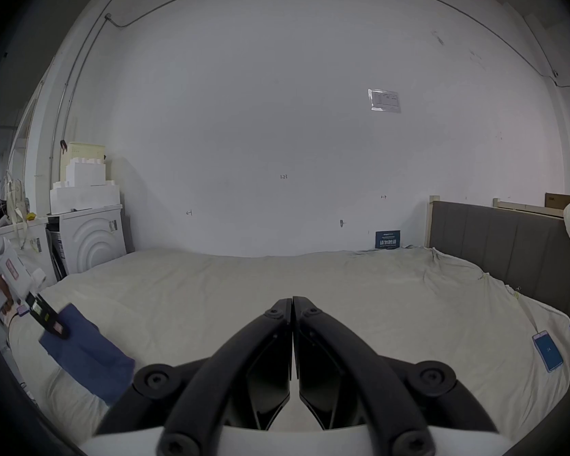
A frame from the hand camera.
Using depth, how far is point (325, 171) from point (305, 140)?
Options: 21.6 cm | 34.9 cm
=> 21.6 cm
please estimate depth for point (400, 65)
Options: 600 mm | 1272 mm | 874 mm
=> 874 mm
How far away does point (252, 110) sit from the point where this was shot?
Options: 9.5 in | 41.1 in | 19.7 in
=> 41.1 in
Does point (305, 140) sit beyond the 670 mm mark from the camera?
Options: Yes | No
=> Yes
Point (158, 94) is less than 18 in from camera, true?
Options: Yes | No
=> No
